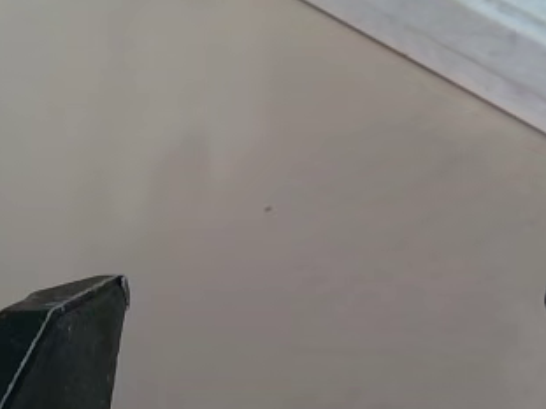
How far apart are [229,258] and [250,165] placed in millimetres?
29

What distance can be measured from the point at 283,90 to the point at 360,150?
31 millimetres

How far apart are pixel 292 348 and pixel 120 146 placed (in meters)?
0.08

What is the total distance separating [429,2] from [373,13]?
0.077 feet

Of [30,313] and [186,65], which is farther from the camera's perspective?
[186,65]

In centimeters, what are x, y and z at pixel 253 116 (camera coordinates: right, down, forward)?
(-0.6, -2.6, 20.5)

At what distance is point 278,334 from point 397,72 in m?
0.09

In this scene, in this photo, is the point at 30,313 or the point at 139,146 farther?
the point at 139,146

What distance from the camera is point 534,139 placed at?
0.639ft

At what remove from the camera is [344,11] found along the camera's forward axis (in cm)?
21.0

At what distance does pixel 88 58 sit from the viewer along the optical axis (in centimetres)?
22.0

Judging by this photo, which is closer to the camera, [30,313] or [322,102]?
[30,313]

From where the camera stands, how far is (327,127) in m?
0.20

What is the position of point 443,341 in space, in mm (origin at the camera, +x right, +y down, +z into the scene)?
(41, 33, 167)

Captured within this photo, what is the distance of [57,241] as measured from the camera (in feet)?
0.62

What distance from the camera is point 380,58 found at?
212 millimetres

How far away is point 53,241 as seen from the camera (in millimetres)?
190

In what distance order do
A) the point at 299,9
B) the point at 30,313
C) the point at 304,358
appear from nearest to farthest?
1. the point at 30,313
2. the point at 304,358
3. the point at 299,9

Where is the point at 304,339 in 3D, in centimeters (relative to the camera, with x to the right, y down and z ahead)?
(0.8, 3.3, 17.0)

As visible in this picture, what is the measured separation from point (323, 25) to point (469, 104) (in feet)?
0.17

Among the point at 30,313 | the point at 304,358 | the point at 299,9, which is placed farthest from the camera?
the point at 299,9

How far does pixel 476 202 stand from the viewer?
7.33 inches

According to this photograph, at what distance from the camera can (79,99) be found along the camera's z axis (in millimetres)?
213
